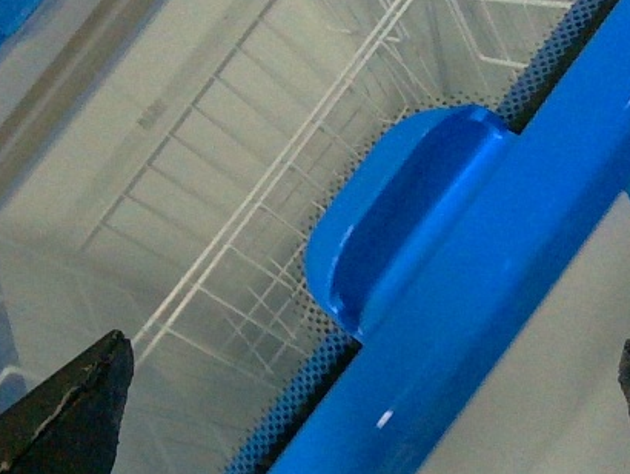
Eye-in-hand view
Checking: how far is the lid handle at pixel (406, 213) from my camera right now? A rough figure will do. approx. 183 millimetres
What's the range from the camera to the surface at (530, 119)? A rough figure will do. approx. 181 millimetres
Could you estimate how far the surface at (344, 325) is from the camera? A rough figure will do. approx. 182 millimetres
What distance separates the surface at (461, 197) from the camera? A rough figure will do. approx. 183 millimetres
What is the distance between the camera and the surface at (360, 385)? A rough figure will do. approx. 169 millimetres
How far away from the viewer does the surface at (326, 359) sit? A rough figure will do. approx. 187 millimetres
